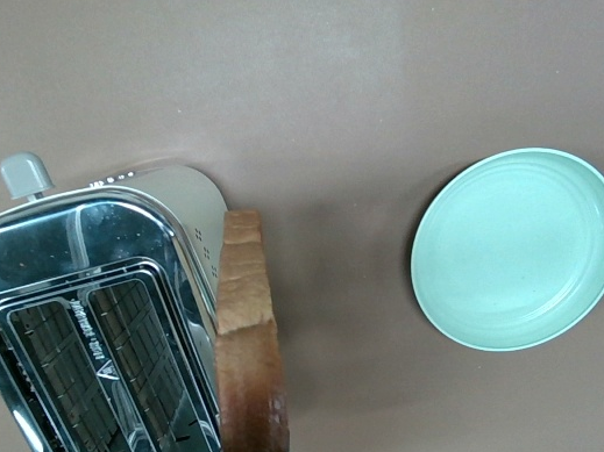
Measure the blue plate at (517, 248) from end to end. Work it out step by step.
Actual size ≈ 20.0 cm
Edges: (438, 328), (596, 169)
Size in pixels = √((596 − 438)² + (328 − 169)²) = 224 px
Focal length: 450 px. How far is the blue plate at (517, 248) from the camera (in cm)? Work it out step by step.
Distance = focal length × actual size / size in pixels = 450 × 20.0 / 224 = 40.2 cm
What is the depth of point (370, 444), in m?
0.524
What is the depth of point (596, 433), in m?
0.519
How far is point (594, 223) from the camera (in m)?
0.425
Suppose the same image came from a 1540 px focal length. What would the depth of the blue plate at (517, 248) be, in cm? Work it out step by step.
Distance = focal length × actual size / size in pixels = 1540 × 20.0 / 224 = 137.5 cm
